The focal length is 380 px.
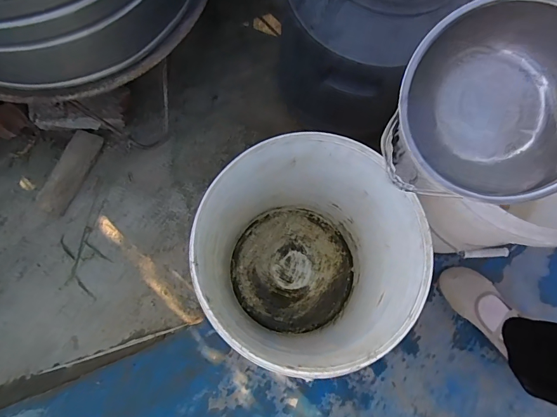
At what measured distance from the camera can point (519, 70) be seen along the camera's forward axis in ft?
1.277

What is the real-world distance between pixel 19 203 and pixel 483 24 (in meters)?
0.898

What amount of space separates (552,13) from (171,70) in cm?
75.9

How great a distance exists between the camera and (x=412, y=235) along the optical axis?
515 mm

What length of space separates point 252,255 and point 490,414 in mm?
569

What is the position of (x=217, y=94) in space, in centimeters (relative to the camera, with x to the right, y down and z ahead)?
(-14.7, -27.4, 90.6)

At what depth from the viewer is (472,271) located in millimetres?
799

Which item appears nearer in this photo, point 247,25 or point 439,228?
point 439,228

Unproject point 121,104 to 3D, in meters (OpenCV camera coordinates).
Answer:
(-0.345, -0.228, 0.833)

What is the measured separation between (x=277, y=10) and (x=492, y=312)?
852 millimetres

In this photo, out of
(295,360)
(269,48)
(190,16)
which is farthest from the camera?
(269,48)

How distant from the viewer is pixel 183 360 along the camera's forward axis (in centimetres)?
76.2

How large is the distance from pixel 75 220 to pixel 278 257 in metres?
0.443

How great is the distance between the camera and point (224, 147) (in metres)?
0.871

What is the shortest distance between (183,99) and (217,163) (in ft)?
0.596

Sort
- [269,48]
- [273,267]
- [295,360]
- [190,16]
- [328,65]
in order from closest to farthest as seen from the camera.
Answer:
[295,360], [328,65], [190,16], [273,267], [269,48]

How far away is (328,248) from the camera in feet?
2.689

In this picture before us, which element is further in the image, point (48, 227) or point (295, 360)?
point (48, 227)

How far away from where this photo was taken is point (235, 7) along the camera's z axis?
983mm

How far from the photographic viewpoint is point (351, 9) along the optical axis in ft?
1.702

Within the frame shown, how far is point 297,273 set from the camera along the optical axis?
806 millimetres

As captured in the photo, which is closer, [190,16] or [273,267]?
[190,16]

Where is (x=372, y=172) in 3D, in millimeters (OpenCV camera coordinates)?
(132, -51, 532)
